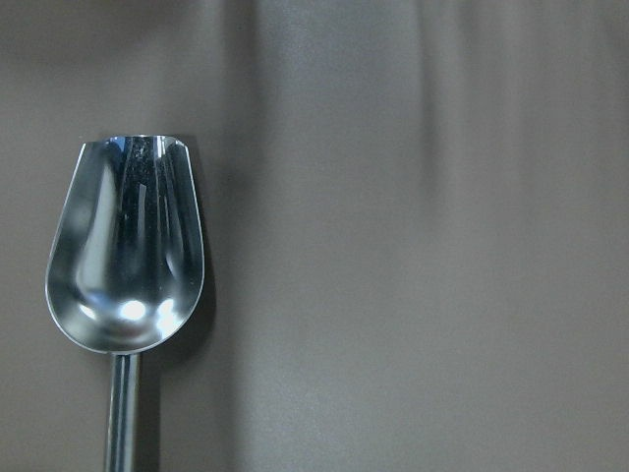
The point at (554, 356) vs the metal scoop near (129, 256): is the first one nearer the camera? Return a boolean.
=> False
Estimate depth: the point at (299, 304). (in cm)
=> 32.3cm
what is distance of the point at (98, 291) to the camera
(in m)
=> 0.279m
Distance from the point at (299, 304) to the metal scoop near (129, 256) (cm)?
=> 11.8cm
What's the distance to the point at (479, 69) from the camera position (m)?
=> 0.327m
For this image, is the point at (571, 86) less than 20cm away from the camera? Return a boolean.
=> False
